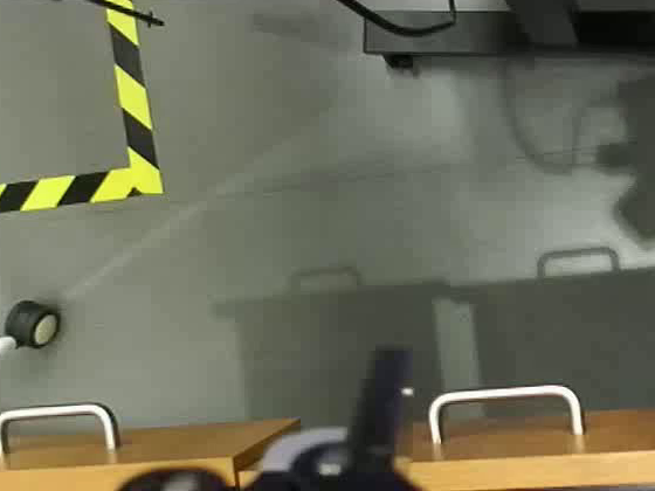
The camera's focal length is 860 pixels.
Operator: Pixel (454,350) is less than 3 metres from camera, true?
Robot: yes
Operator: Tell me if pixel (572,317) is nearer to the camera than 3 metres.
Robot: yes
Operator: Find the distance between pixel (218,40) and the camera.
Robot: approximately 1.47 metres
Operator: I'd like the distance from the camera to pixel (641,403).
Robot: approximately 1.24 metres
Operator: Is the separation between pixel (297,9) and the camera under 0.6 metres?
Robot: no
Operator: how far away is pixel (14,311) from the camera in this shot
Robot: approximately 1.58 metres
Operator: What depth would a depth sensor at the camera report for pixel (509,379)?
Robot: approximately 1.32 metres
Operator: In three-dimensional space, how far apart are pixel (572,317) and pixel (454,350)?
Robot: approximately 0.20 metres
